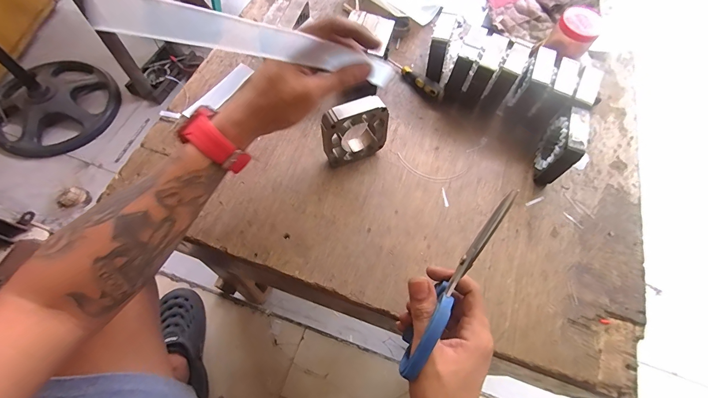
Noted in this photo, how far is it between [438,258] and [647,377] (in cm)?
105.0

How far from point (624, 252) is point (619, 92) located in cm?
27.7

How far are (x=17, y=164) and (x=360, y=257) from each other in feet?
4.919

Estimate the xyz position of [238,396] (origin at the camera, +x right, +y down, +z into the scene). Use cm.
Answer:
(-25.3, 43.0, 73.5)

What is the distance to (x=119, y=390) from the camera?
0.375 meters

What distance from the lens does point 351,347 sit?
2.623 ft

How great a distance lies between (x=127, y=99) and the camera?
1.316 metres

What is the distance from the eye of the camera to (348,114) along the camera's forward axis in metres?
0.379

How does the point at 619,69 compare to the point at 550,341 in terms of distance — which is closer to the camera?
the point at 550,341

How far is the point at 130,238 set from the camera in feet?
0.951

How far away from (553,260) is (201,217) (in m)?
0.426

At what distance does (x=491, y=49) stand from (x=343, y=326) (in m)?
0.794

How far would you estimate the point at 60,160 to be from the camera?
123.1 centimetres

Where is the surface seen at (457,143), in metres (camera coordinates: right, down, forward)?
(0.144, -0.077, 0.471)

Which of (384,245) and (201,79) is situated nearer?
(384,245)

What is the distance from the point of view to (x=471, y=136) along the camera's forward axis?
1.576ft

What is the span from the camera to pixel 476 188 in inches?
17.28

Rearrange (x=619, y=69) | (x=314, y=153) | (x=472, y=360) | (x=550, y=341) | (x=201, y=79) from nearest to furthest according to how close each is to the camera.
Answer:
(x=472, y=360)
(x=550, y=341)
(x=314, y=153)
(x=201, y=79)
(x=619, y=69)

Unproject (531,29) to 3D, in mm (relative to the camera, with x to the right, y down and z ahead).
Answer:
(298, -285, 566)

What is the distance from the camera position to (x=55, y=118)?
122.4cm

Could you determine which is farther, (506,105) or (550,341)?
(506,105)

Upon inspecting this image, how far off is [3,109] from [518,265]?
176.0 centimetres

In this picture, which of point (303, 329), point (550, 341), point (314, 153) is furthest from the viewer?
point (303, 329)
